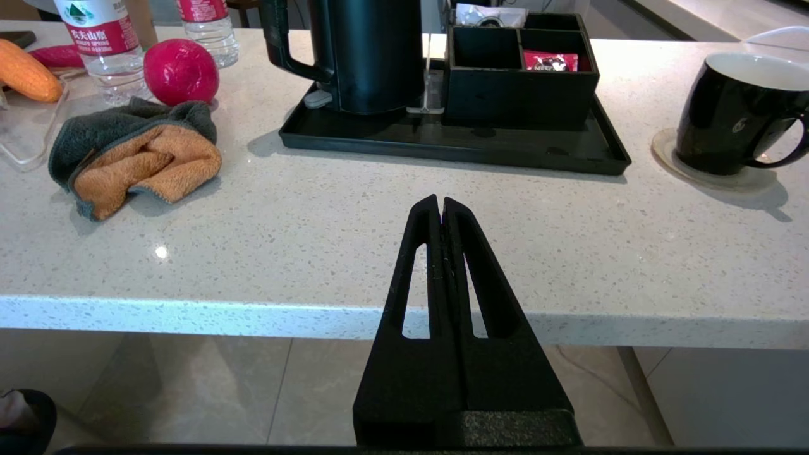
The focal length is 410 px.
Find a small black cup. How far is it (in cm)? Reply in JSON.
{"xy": [748, 100], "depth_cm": 35.5}
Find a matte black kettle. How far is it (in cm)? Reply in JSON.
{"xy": [366, 71], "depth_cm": 44.7}
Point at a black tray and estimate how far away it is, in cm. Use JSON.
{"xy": [397, 133], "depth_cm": 46.6}
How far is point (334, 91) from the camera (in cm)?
47.0
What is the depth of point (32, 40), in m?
0.653
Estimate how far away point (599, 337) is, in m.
0.301
